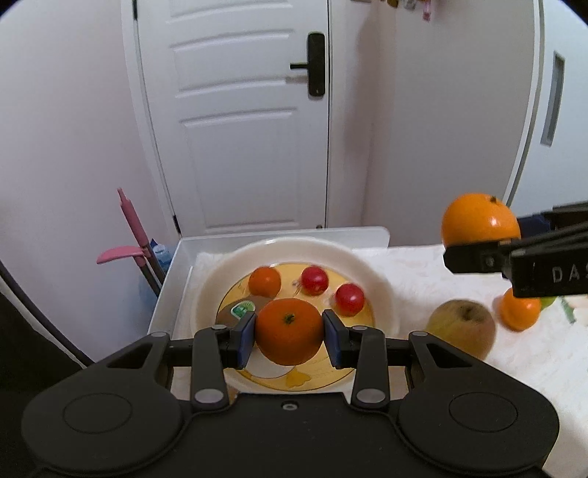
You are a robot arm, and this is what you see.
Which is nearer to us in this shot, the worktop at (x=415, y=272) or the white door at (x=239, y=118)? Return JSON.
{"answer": "worktop"}
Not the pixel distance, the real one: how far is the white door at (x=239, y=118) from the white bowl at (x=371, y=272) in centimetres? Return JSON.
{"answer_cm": 97.6}
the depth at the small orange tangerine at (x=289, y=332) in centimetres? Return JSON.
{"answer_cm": 12.6}
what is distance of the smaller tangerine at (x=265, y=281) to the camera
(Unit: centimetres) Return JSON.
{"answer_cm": 27.8}
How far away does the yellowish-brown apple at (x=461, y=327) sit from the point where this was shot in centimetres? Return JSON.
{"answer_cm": 19.5}
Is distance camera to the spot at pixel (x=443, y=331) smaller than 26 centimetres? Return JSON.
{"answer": true}
